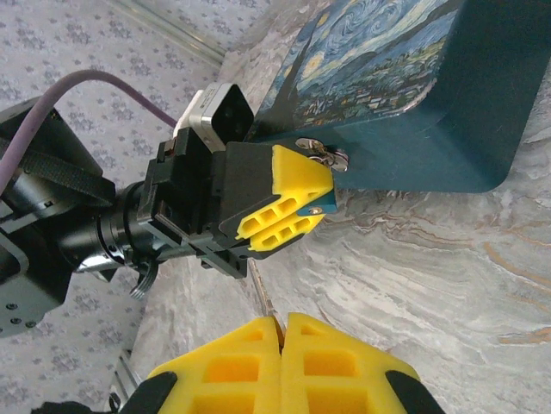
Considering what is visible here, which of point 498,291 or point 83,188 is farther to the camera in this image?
point 83,188

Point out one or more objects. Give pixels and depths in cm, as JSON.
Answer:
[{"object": "padlock", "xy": [320, 155], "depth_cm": 20.4}, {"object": "swirling night sky", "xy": [379, 33], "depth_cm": 18.2}]

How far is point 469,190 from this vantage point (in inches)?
7.00

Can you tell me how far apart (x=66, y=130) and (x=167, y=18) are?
0.708 meters

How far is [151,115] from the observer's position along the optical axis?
776 millimetres

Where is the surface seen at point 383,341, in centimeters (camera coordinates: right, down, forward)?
(6.9, 8.7, 21.6)

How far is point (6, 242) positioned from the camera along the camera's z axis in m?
0.206

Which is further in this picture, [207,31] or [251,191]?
[207,31]

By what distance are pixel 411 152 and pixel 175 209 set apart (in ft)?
0.435

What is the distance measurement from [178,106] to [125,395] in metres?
0.620

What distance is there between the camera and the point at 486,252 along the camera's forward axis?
7.18 inches

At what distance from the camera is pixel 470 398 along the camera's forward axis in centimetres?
16.6

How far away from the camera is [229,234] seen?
0.639 ft

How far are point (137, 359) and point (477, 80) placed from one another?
25.92 inches

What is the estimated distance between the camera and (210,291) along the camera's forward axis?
449 millimetres

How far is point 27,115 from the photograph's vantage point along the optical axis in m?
0.186

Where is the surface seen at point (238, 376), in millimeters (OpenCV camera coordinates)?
(-8, 37, 73)

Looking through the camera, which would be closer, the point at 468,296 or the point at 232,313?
the point at 468,296
